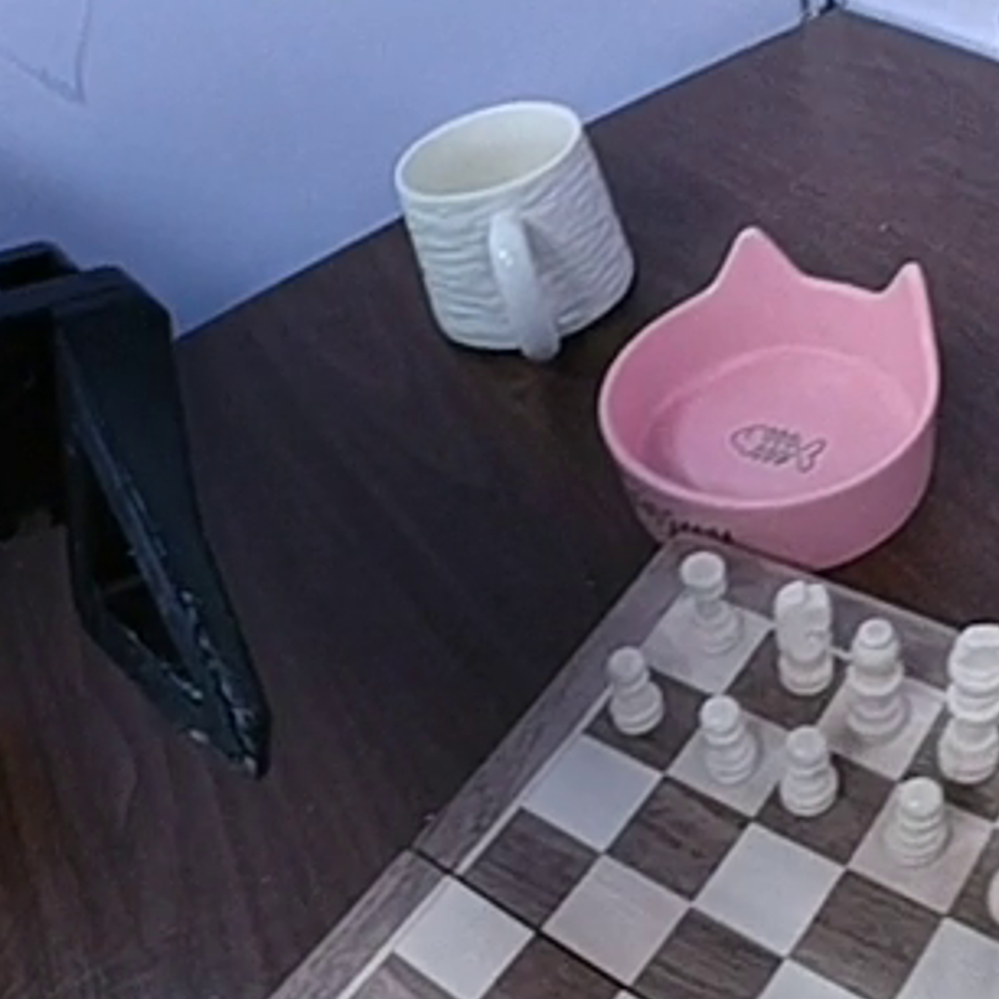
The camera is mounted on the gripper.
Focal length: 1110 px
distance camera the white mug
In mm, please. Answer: 458 mm
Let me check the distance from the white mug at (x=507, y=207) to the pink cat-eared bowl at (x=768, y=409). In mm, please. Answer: 140 mm
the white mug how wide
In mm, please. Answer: 92 mm
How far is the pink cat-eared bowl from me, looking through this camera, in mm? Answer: 412 mm
